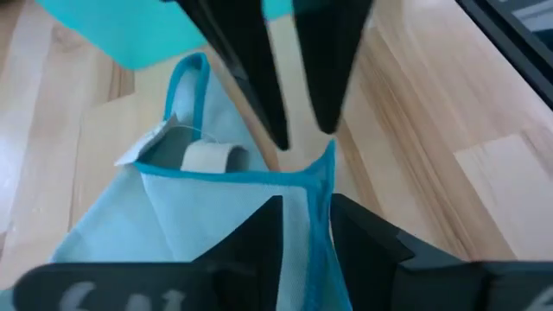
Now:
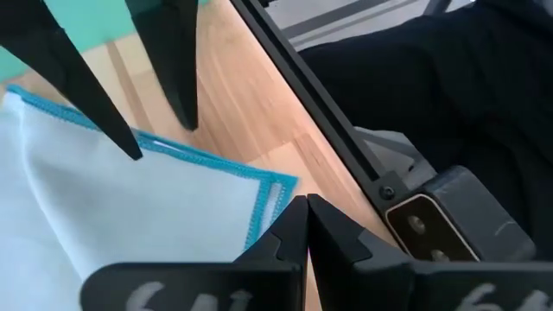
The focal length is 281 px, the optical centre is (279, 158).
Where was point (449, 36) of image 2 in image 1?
out of view
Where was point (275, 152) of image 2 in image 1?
[492, 143]
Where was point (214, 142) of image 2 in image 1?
[410, 123]
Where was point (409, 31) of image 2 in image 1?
out of view
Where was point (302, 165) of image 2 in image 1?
[538, 166]
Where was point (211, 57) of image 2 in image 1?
[405, 28]
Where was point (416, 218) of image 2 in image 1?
out of view
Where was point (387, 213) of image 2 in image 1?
out of view
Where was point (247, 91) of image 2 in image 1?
[452, 68]
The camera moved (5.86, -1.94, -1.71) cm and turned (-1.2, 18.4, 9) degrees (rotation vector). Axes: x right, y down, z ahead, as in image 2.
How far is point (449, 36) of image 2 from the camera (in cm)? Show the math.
Match in image 1: out of view, so can't triangulate
Estimated depth ≈ 47.5 cm
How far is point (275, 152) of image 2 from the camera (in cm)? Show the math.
Match in image 1: (492, 143)
Lens distortion: small
Corrected for the turn = (492, 143) rotated by (1.2, -18.4, -9) degrees = (371, 118)
Disparity in x = 371 - 275 = 96 px
Pixels from centre = 371 - 279 = 92 px
Depth = (focal length * move right - pixels from centre * move ahead) / disparity = (281 * 5.86 - 92 * (-1.71)) / 96 = (1646.66 - (-157.32)) / 96 = 1803.98 / 96 = 18.8 cm
